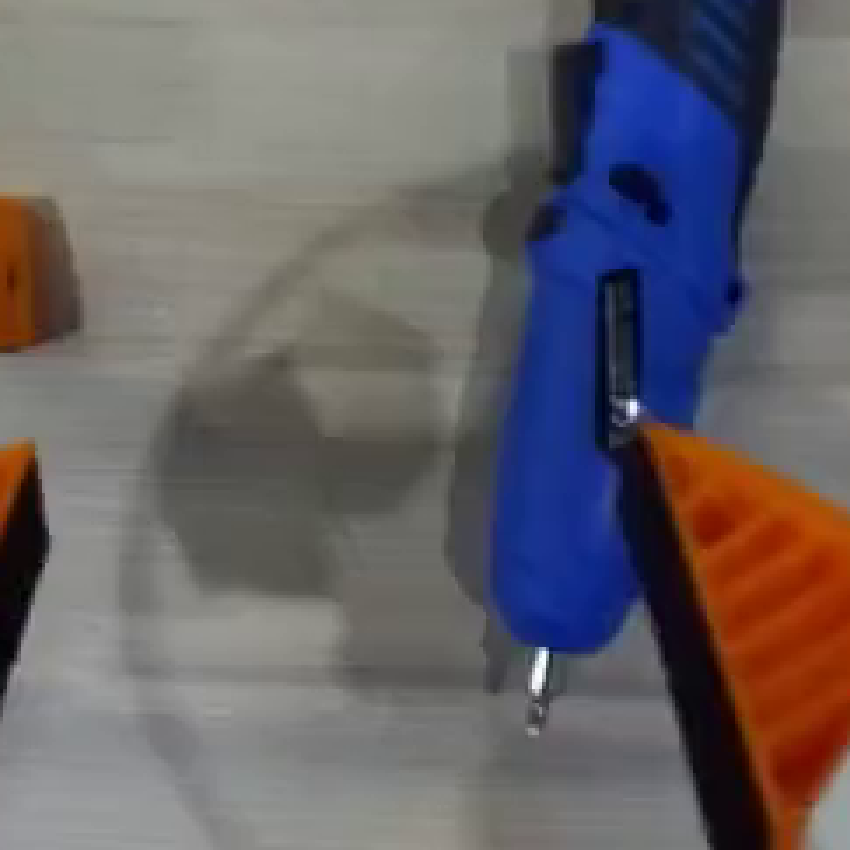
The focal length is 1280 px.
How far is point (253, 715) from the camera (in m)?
0.362
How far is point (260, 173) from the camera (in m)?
0.349
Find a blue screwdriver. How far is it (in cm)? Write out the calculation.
Location: (662, 85)
Edge pixels: (528, 265), (739, 297)
Size in the image = √((739 - 528)² + (297 - 265)²) = 213 px
Real size ≈ 5.3 cm
Distance from the camera = focal length × real size / size in the image = 1280 × 5.3 / 213 = 31.8 cm
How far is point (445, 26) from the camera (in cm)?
34.3
